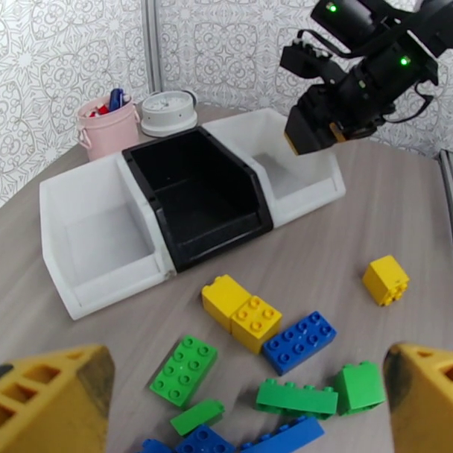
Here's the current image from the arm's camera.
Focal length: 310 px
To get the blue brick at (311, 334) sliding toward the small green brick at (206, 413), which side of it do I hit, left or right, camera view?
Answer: right
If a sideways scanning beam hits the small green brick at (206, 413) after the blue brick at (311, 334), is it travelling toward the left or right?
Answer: left
